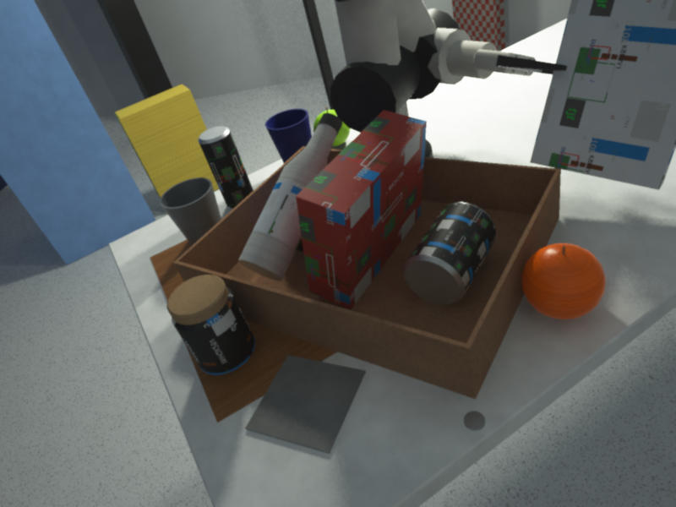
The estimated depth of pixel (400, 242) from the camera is 71 cm.
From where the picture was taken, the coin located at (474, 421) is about 48 cm away.
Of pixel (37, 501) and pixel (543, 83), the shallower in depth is pixel (543, 83).
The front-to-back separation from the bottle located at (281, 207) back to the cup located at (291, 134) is 23 cm.
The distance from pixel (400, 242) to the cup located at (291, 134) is 30 cm.
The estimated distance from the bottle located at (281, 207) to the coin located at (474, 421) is 33 cm.
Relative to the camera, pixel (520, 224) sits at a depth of 68 cm.
